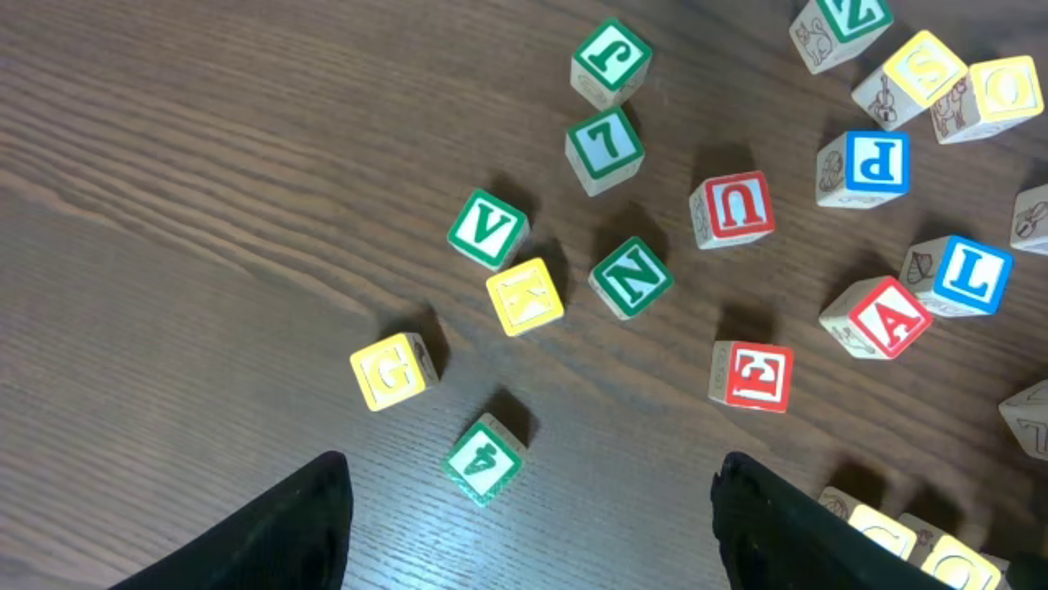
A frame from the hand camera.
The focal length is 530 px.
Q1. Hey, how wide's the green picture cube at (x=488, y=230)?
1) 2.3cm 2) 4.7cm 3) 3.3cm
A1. 3

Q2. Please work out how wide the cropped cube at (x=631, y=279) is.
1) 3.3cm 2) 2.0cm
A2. 1

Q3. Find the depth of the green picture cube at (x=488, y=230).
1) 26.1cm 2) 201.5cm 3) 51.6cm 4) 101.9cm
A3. 1

